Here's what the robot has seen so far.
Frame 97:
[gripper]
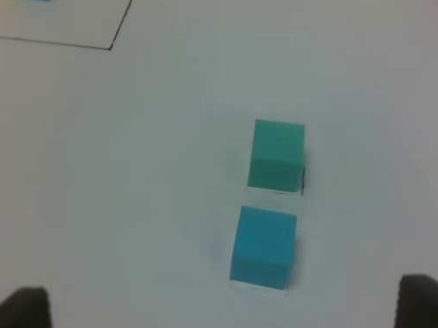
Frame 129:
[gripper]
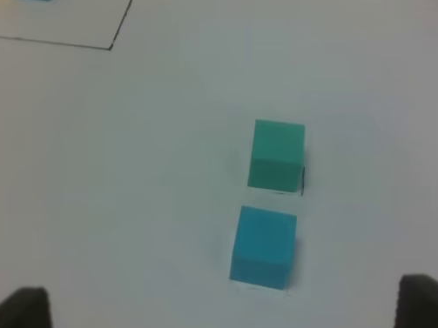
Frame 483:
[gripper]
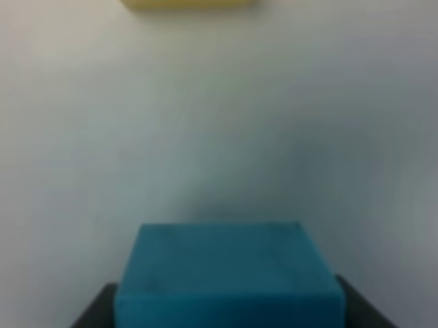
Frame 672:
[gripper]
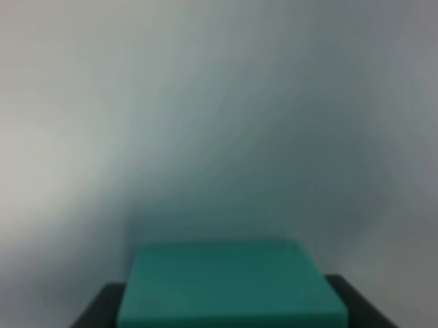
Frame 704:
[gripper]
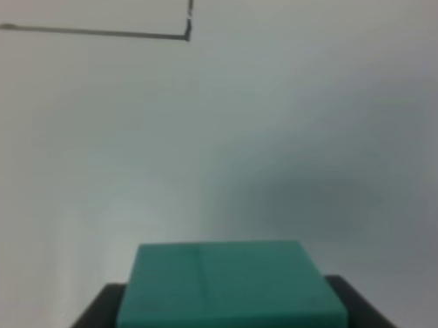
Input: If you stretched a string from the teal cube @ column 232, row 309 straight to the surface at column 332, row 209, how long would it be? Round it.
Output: 0.17 meters
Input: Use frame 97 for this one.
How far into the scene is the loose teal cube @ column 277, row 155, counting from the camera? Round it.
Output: 0.41 meters
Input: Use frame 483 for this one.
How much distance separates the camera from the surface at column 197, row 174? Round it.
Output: 0.18 meters
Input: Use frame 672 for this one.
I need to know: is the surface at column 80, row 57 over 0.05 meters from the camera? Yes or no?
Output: yes
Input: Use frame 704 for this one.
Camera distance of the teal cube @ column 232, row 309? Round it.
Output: 0.11 meters
